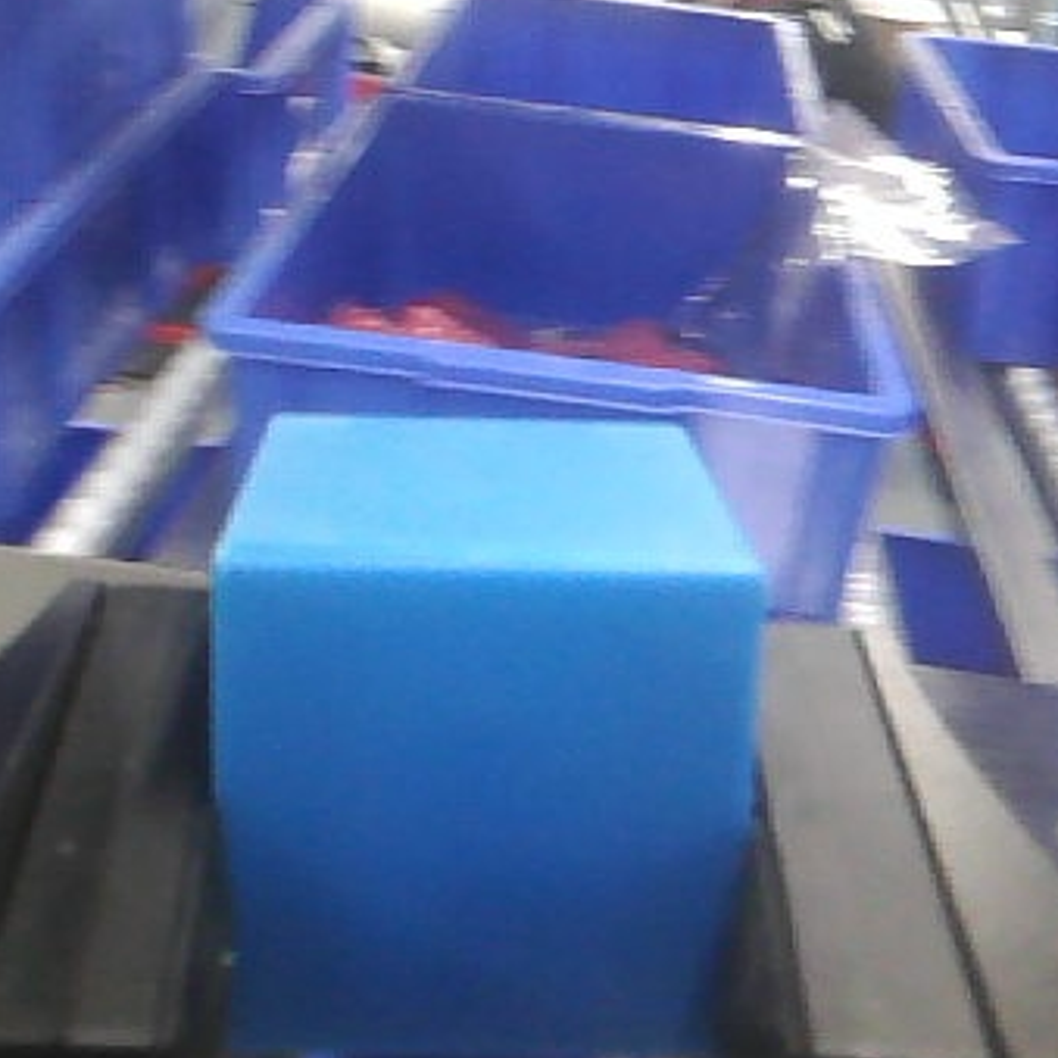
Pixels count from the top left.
**Would a finger opening of 20 millimetres be wide enough for the blue block @ (491,622)? (yes/no)**
no

**Would you say the blue block @ (491,622) is farther from the viewer than the large blue bin @ (560,216), or closer to the viewer?**
closer

**Direction in the image for moving the blue block @ (491,622) to the large blue bin @ (560,216)? Answer up or down.**
up

